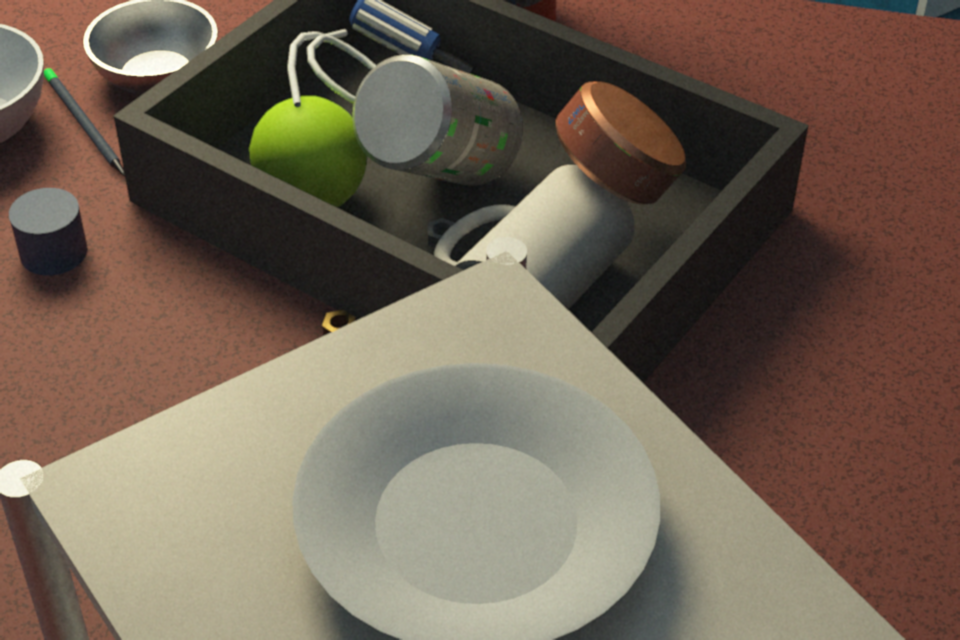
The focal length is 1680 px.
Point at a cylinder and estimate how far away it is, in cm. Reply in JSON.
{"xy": [48, 231], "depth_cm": 108.5}
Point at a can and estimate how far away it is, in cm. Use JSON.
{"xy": [436, 121], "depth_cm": 106.2}
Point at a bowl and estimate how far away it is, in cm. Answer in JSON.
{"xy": [147, 41], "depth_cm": 128.0}
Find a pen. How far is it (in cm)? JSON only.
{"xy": [83, 120], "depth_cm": 121.3}
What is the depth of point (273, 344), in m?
1.067
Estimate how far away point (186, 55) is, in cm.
127.4
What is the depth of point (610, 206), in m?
1.066
